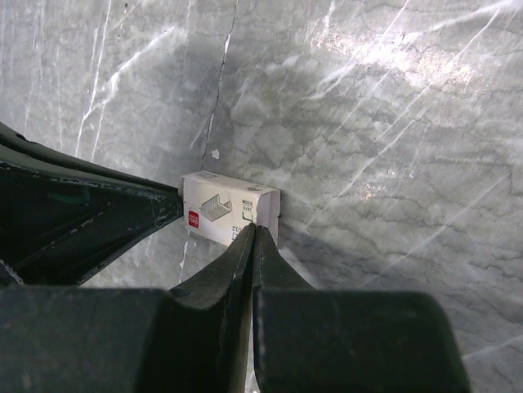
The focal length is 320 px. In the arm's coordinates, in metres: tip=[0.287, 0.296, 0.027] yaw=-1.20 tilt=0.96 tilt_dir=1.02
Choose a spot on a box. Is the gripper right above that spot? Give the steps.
Box: at (221, 204)
Going straight down, the gripper lands at: (275, 228)
Gap right in the picture ~ -0.020 m
Gap up in the picture ~ 0.012 m
Picture right, in the arm's axes = (cos(yaw), sin(yaw)) = (cos(-1.20), sin(-1.20)) = (0.362, -0.932)
Picture up, in the arm's axes = (-sin(yaw), cos(yaw)) = (0.932, 0.362)
Move = gap right * picture right + gap up * picture up = -0.020 * (0.362, -0.932) + 0.012 * (0.932, 0.362) = (0.004, 0.023) m
Goal = tip + move = (0.287, 0.296) + (0.004, 0.023) = (0.291, 0.319) m
Length of the move = sqrt(0.004**2 + 0.023**2) = 0.023 m
Lined up (within 0.02 m)? 0.023 >= 0.02, so no
